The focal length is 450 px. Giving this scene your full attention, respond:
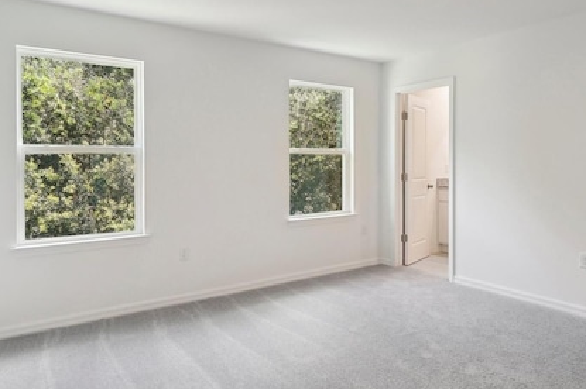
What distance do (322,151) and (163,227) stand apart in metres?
1.94

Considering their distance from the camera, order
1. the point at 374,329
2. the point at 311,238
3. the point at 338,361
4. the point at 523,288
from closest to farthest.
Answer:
the point at 338,361
the point at 374,329
the point at 523,288
the point at 311,238

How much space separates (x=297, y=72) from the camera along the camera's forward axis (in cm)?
465

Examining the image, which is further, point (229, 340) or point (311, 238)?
point (311, 238)

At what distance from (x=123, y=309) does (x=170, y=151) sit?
1.34 m

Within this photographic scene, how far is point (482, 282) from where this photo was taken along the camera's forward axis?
14.3 feet

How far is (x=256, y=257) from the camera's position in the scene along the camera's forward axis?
176 inches

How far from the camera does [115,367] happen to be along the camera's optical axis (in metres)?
2.79

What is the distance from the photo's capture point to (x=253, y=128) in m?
4.38

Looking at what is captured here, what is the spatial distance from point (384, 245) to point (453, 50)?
7.76ft

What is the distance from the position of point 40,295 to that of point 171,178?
130 cm

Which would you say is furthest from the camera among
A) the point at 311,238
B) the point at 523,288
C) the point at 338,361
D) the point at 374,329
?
the point at 311,238

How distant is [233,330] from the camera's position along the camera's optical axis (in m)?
3.35

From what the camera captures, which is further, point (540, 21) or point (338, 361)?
point (540, 21)

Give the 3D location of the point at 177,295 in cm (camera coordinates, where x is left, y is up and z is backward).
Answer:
(100, -87, -398)

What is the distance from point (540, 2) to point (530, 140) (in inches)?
46.3

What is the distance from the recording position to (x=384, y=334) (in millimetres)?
3265

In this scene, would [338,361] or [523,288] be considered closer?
[338,361]

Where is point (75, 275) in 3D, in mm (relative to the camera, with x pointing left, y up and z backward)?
(1655, -613, -3526)

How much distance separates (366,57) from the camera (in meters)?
5.02

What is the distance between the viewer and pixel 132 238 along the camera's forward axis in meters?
3.74

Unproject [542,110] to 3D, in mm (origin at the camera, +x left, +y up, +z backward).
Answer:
(-2126, 716, -3764)

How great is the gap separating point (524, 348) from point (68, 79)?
380 cm
